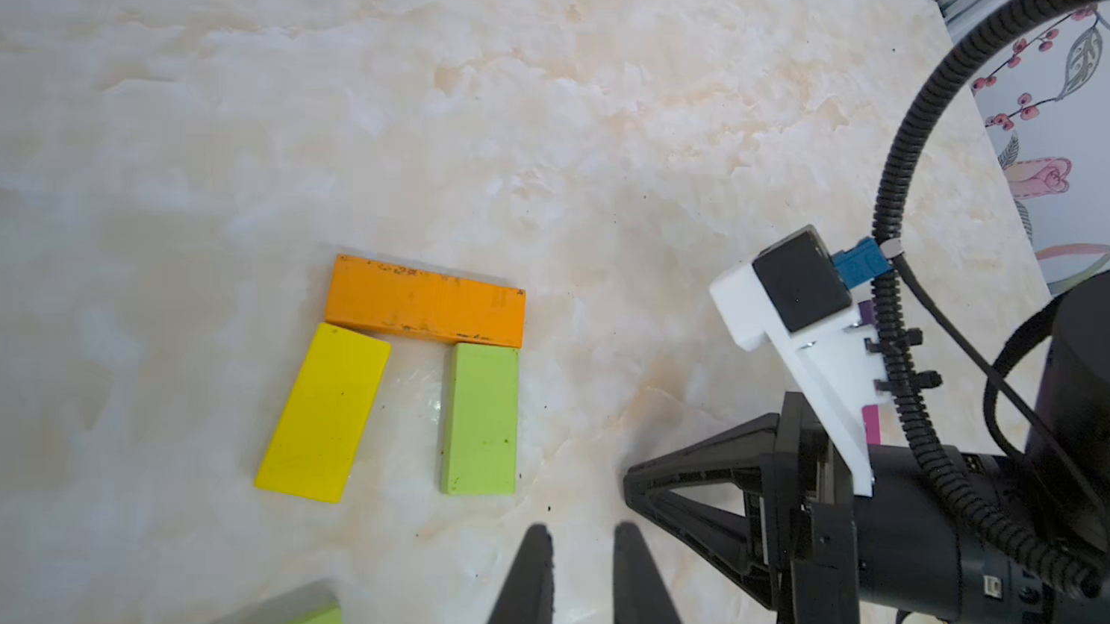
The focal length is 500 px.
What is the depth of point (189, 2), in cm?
23.5
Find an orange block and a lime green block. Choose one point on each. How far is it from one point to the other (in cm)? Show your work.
Orange block: at (427, 301), depth ≈ 22.7 cm
Lime green block: at (481, 420), depth ≈ 22.0 cm
Gap across the image ≈ 5.5 cm
Depth gap = 22.7 − 22.0 = 0.7 cm
Straight-line distance = √(gap across the image² + depth gap²) = √(5.5² + 0.7²) = 5.5 cm
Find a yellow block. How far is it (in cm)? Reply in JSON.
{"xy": [324, 413], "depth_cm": 19.5}
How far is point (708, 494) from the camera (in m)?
0.28
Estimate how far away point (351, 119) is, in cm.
25.3
